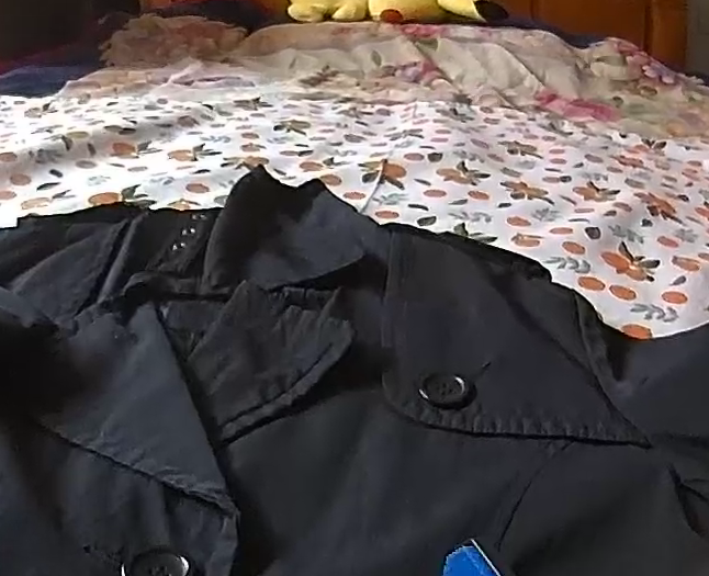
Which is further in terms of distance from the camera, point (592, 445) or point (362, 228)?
point (362, 228)

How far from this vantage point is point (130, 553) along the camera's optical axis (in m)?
0.209

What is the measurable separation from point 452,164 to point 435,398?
42.7cm

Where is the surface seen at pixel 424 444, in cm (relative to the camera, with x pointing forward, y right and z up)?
(28.3, 3.1, -6.5)

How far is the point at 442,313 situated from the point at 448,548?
158 millimetres

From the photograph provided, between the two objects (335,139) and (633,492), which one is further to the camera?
(335,139)

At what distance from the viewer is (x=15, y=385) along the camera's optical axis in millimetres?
292

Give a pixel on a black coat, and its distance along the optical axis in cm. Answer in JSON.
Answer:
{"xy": [282, 546], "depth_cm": 22.5}

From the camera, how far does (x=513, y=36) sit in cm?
139.0

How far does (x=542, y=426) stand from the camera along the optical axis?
0.943 feet

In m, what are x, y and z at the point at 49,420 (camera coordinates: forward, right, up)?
(0.274, -0.134, -0.059)

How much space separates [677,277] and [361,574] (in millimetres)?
385

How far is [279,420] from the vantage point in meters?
0.297

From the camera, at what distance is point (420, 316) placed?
1.186 feet

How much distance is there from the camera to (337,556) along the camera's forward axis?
0.221 m

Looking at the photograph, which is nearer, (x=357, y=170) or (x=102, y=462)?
(x=102, y=462)

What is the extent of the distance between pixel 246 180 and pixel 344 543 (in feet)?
1.109

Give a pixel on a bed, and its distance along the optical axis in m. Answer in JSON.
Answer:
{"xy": [556, 162], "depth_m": 0.742}

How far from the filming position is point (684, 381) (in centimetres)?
29.1
